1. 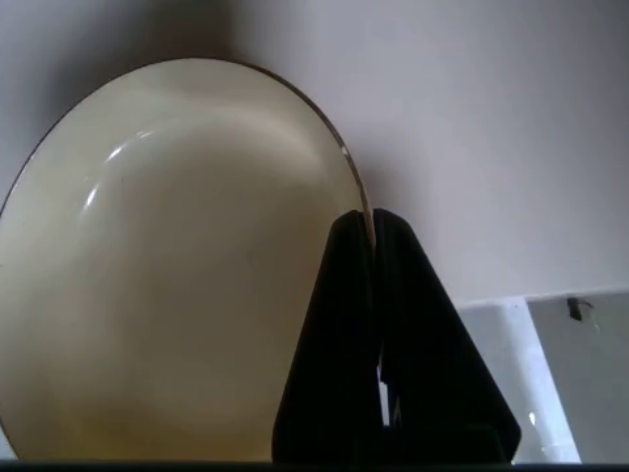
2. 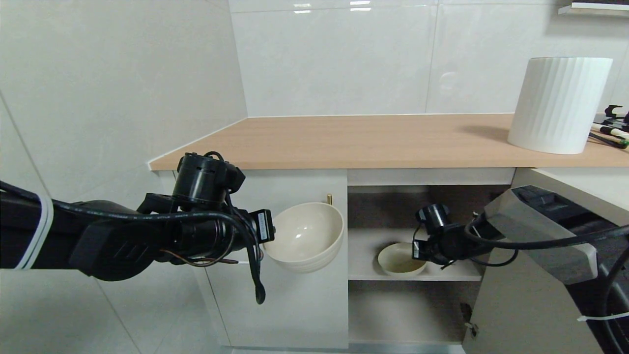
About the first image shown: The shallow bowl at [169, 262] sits 18.5 centimeters from the camera.
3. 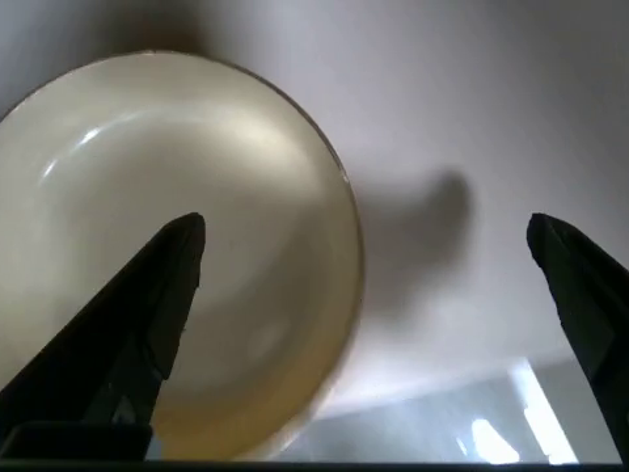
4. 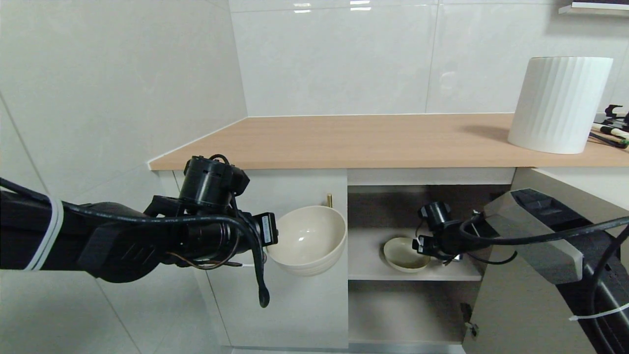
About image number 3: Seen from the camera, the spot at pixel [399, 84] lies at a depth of 17.1 centimeters.
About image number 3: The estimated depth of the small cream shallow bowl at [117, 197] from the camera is 18.1 centimeters.
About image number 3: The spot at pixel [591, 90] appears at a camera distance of 16.2 centimeters.
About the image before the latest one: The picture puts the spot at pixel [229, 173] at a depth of 17.7 centimeters.
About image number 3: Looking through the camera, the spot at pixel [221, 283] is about 18.0 centimeters away.
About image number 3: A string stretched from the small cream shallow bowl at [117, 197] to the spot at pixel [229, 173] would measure 4.8 centimeters.
